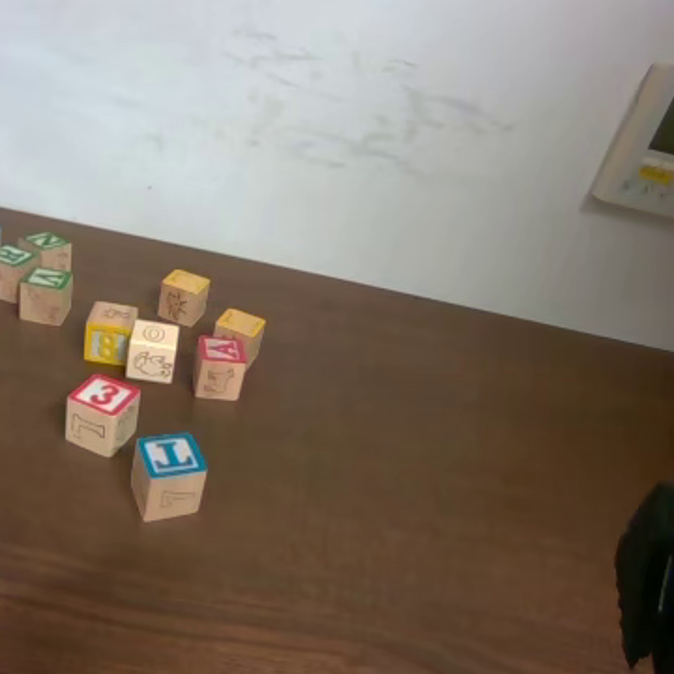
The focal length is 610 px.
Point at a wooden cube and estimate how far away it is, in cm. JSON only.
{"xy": [169, 459], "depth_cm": 30.7}
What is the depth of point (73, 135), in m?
0.567
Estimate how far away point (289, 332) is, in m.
0.513
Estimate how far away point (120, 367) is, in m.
0.414
